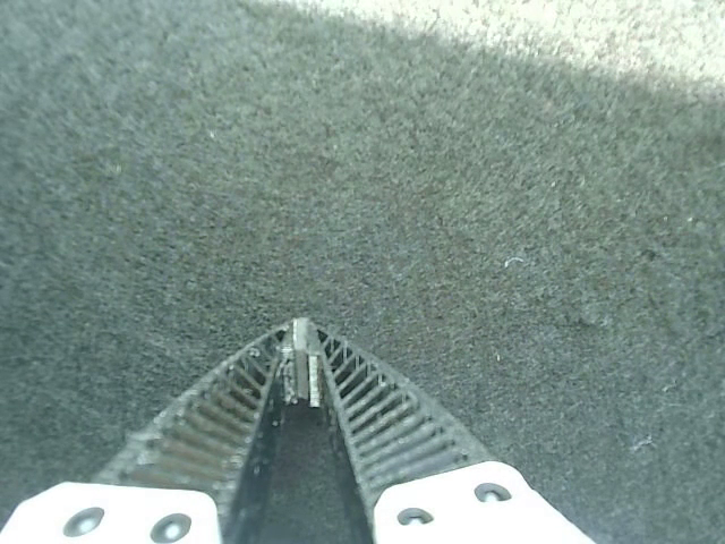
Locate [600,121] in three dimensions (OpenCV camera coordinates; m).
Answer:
(0.066, -0.037, 0.136)

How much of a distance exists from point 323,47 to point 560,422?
0.385ft

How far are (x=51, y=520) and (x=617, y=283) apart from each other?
13.3 cm

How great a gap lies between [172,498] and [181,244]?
78mm

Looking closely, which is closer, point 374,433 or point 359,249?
point 374,433

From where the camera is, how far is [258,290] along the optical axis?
13.7 cm

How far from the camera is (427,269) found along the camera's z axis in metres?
0.137

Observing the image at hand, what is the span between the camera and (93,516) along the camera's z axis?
0.233 ft

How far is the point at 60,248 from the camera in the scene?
137mm

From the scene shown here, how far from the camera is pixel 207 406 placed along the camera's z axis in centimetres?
9.5

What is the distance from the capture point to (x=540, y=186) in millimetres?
137

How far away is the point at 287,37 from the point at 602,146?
88 mm

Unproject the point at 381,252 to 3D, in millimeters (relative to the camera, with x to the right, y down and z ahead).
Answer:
(8, -3, 137)

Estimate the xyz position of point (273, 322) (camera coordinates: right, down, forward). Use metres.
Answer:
(-0.020, 0.015, 0.137)

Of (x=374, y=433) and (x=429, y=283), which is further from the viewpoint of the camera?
(x=429, y=283)

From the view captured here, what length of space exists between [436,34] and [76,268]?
0.371 ft

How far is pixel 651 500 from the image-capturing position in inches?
5.45

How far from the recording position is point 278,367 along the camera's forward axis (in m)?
0.110

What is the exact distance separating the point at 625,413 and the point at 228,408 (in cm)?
10.5

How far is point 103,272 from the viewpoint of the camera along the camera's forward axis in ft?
0.449

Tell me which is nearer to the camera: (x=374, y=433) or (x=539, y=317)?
(x=374, y=433)
